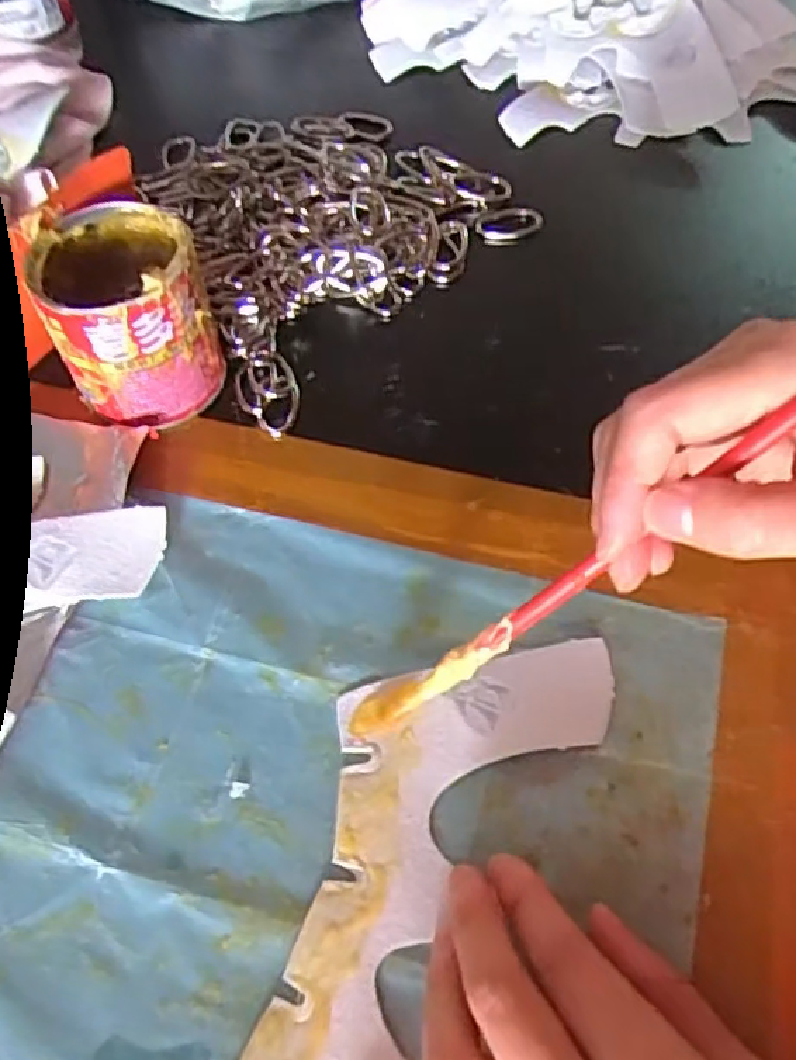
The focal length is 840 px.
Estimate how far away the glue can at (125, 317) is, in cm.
35.6
